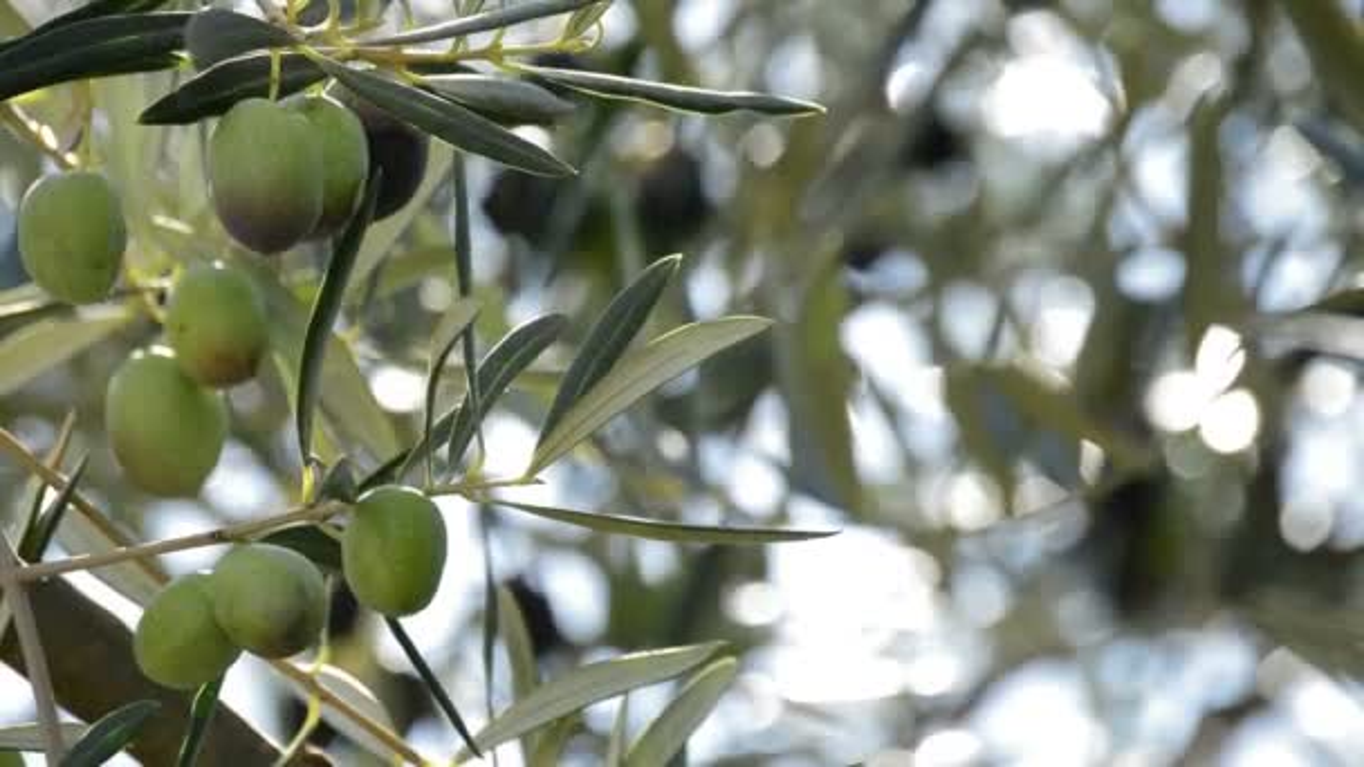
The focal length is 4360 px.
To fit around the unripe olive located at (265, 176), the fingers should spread 0.017 m.
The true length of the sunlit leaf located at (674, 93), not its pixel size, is 0.046 m.
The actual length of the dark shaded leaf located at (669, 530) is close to 0.051 m.
